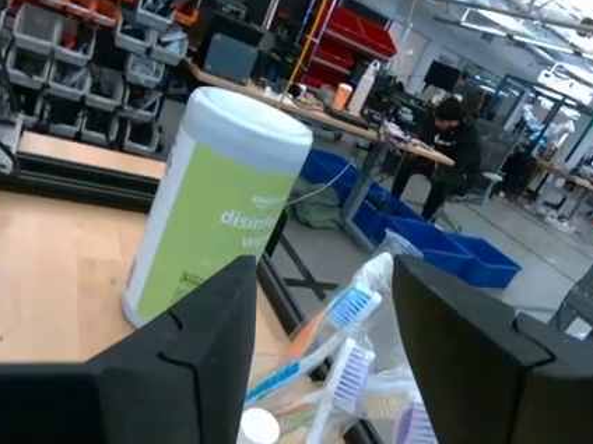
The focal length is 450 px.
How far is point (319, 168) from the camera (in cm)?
350.0
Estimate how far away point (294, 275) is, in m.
2.39
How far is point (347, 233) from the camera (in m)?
3.20
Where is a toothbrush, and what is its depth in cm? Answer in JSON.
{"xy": [351, 369], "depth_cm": 21.5}
